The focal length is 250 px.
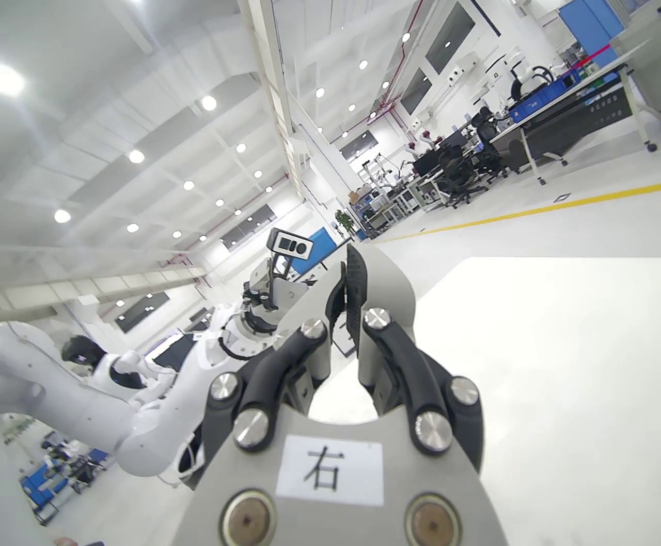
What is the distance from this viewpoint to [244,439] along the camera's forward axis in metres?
0.062

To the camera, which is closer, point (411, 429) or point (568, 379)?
point (411, 429)

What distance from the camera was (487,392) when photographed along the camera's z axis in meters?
0.318

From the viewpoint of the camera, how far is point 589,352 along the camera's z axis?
263 mm

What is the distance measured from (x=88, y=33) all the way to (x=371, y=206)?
552.9 centimetres

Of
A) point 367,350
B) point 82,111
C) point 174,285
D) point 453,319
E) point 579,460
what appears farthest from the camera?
point 174,285

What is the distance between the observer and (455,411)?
7.3 cm

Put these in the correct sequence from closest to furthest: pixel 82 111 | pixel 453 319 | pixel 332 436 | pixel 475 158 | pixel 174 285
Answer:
pixel 332 436
pixel 453 319
pixel 82 111
pixel 475 158
pixel 174 285

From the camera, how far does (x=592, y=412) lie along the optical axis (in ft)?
0.705

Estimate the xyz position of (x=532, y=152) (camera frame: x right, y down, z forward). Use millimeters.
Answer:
(2442, -1300, 2978)

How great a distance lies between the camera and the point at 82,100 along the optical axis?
2585mm

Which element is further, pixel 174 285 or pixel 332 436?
pixel 174 285

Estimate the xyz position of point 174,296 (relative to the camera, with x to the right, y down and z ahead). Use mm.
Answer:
(-4374, 1034, 6576)

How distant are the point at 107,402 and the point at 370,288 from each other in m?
0.668

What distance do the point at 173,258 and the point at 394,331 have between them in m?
7.934

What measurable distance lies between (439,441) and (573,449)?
0.269 metres

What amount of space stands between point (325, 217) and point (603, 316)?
6.854 metres

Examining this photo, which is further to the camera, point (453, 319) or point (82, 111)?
point (82, 111)

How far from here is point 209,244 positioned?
22.907ft

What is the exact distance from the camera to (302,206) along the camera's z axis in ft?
23.497

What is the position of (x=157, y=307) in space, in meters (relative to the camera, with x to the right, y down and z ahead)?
(-4.683, 1.317, 6.302)

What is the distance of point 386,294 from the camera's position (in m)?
0.107

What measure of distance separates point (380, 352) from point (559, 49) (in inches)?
303.96
